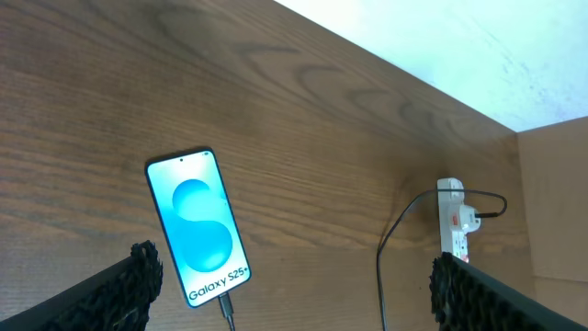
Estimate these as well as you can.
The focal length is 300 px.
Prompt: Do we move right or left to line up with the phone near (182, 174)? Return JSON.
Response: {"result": "left"}

